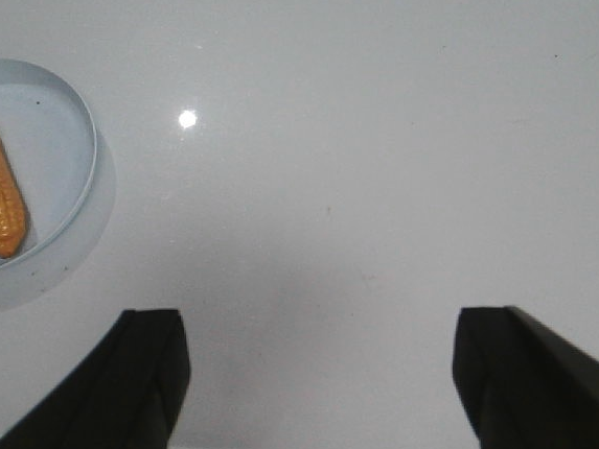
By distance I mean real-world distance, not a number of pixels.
The spot at x=26, y=355 and the spot at x=207, y=197 are 0.167 m apart.
The image puts the spot at x=487, y=228 at a depth of 0.400 m.
The spot at x=512, y=293 lies at a distance from the spot at x=346, y=234 of about 0.130 m.
The camera sees the spot at x=207, y=197 at a depth of 0.408 m.
The spot at x=97, y=136 is more remote from the camera than the spot at x=26, y=355 by 0.057 m.
From the lens, the spot at x=373, y=136 is about 0.426 m away.
The spot at x=512, y=293 appears at a camera distance of 0.383 m.
The distance between the lens and the spot at x=346, y=234 is 0.398 m.
